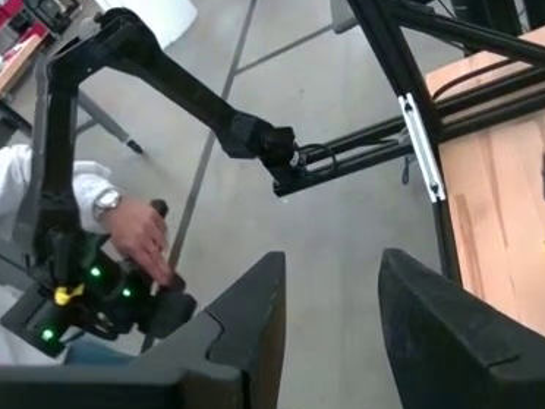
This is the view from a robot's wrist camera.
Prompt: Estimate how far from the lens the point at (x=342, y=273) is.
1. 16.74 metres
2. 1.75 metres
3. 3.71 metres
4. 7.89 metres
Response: 2

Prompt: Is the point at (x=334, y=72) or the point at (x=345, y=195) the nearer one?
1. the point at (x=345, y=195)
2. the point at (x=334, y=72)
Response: 1

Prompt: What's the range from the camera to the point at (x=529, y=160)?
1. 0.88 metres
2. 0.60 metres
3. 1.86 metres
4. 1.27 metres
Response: 2

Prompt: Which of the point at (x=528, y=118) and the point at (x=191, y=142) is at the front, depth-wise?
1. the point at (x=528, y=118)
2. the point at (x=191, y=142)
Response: 1

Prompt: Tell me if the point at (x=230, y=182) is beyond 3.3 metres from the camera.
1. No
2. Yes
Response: 1

